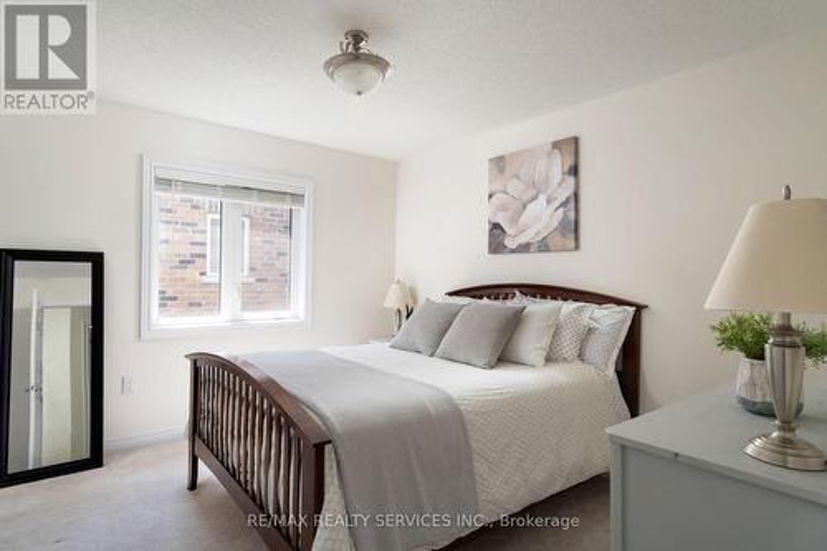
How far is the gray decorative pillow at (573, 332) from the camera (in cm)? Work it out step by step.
Edge pixels: (579, 302), (560, 362)
Real span ≈ 37.3 cm
Span in the image = √((579 - 560)² + (362 - 302)²) = 63 px
Focal length ≈ 450 px
Depth = focal length · real span / span in the image = 450 · 37.3 / 63 = 266.4 cm
